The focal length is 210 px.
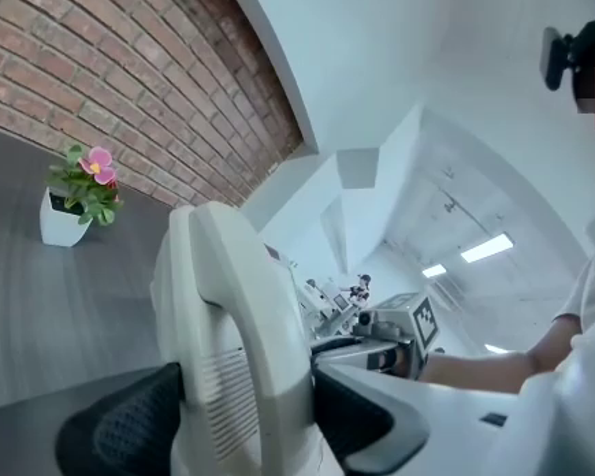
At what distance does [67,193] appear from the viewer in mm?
177

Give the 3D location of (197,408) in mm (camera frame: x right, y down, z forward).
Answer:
(-47, 88, 77)

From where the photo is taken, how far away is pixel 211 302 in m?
0.10

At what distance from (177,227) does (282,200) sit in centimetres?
95.8

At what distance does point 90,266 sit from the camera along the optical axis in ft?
0.72

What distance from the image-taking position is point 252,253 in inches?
4.15

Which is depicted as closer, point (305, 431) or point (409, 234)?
point (305, 431)

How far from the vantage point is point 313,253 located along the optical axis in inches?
105.28

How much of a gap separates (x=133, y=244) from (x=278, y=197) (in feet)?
2.54

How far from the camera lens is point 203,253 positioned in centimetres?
10.0

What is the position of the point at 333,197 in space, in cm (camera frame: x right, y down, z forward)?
(23.6, -26.4, 139.2)

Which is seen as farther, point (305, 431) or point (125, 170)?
point (125, 170)

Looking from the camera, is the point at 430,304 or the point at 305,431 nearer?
the point at 305,431

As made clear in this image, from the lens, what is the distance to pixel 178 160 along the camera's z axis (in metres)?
0.66

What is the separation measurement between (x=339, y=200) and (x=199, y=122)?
3.903 ft

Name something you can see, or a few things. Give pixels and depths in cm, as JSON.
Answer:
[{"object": "desk telephone", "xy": [226, 349], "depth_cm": 9.6}]

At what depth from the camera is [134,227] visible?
409mm

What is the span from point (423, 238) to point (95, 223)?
199.69 inches
